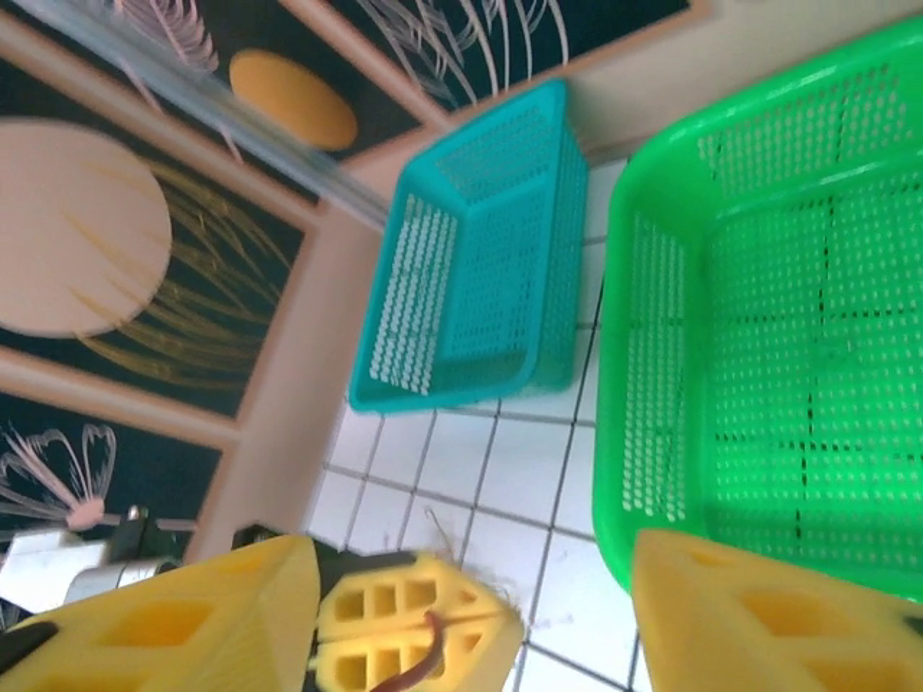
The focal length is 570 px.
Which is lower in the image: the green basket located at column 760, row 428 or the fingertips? The fingertips are lower in the image.
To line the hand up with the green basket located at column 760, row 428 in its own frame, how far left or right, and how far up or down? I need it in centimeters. Shift 22.0 centimetres right and 16.7 centimetres down.
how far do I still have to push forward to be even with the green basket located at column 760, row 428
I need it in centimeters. Estimated 28.4 centimetres.
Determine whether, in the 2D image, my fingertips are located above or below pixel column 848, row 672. In the 2D image, the fingertips are above pixel column 848, row 672.
